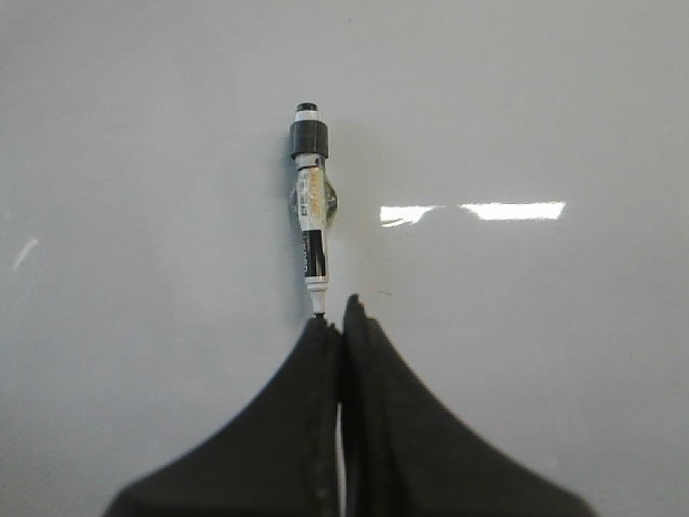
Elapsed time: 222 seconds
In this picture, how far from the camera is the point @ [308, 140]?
The depth is 33.3 cm.
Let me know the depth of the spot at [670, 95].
It's 36.2 cm away.
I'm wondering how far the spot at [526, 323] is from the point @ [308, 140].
About 18.5 cm, straight-line.
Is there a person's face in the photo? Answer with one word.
No
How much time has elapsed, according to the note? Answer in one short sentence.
The elapsed time is 222 seconds.
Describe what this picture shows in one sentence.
A white and black marker is seen against a glossy pale surface, with dark gripper fingers reaching in from the bottom.
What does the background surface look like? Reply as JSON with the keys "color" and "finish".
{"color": "pale grey-white", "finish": "glossy"}
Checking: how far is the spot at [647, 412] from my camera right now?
Roughly 36.0 cm from the viewpoint.
